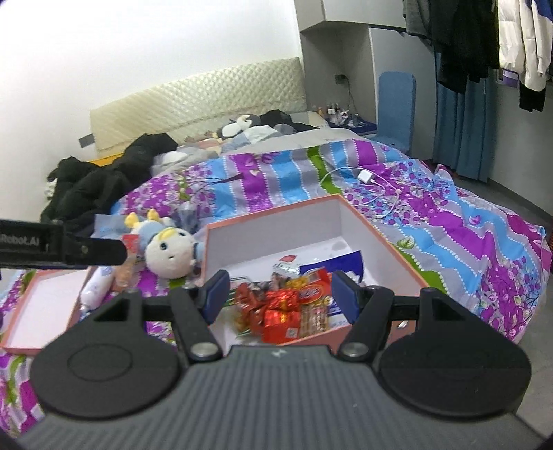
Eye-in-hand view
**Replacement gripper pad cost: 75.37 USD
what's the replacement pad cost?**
75.37 USD

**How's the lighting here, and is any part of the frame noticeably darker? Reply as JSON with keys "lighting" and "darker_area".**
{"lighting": "bright on the left, dimmer on the right", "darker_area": "right side"}

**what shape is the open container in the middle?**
rectangular, with an open top

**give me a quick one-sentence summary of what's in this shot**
A black gripper reaches toward a bed with a colorful patterned cover, where an open box of mixed items sits near some plush toys, with clothes hanging at the upper right.

**Find the distance between the plush doll at (169, 254) and the camera.**
Roughly 537 mm

